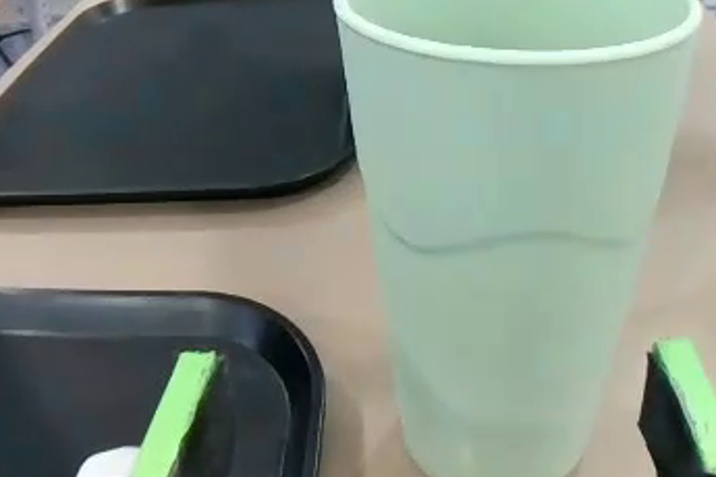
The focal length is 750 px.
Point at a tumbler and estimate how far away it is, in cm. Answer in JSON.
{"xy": [519, 210], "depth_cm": 15.9}
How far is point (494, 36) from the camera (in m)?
0.224
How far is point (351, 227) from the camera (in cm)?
35.9
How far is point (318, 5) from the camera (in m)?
0.632
